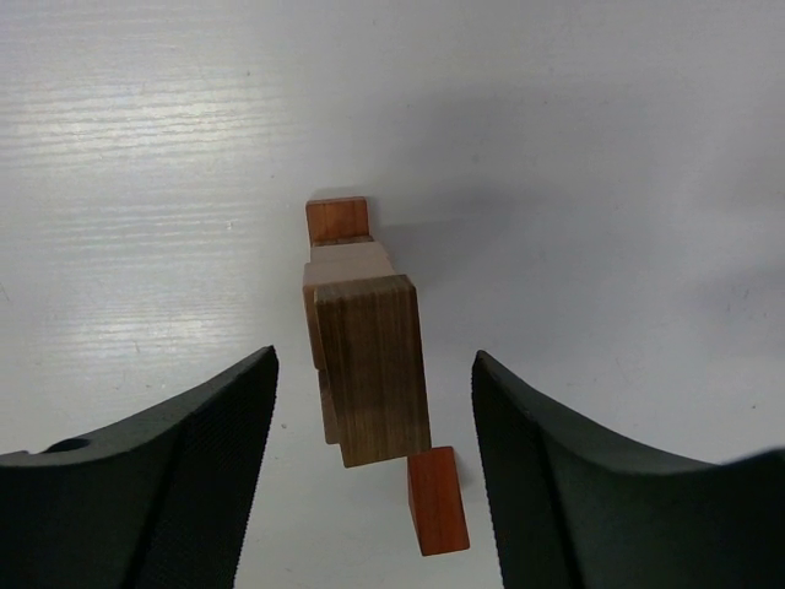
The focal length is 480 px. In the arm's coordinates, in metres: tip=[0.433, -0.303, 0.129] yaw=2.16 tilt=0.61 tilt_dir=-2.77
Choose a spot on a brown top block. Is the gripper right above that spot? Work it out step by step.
Brown top block: at (375, 367)
Where the gripper would land: (371, 354)
Offset right in the image: about 0.001 m
Offset up in the image: about -0.003 m
Image right, in the arm's axes = (cos(yaw), sin(yaw)) = (cos(2.16), sin(2.16)) = (-0.556, 0.831)
Image up, in the arm's axes = (-sin(yaw), cos(yaw)) = (-0.831, -0.556)
Move = offset right * image right + offset up * image up = 0.001 * (-0.556, 0.831) + (-0.003) * (-0.831, -0.556) = (0.002, 0.002) m
Goal = tip + move = (0.433, -0.303) + (0.002, 0.002) = (0.435, -0.301) m
Length of the move = sqrt(0.002^2 + 0.002^2) = 0.003 m
Lined up (within 0.02 m)? 0.003 < 0.02, so yes
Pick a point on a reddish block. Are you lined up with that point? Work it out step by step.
Reddish block: at (437, 501)
Where the gripper would land: (371, 354)
Offset right in the image: about 0.050 m
Offset up in the image: about -0.141 m
Image right, in the arm's axes = (cos(yaw), sin(yaw)) = (cos(2.16), sin(2.16)) = (-0.556, 0.831)
Image up, in the arm's axes = (-sin(yaw), cos(yaw)) = (-0.831, -0.556)
Move = offset right * image right + offset up * image up = 0.050 * (-0.556, 0.831) + (-0.141) * (-0.831, -0.556) = (0.089, 0.120) m
Goal = tip + move = (0.433, -0.303) + (0.089, 0.120) = (0.522, -0.183) m
Length of the move = sqrt(0.089^2 + 0.120^2) = 0.149 m
Lined up (within 0.02 m)? 0.149 >= 0.02, so no
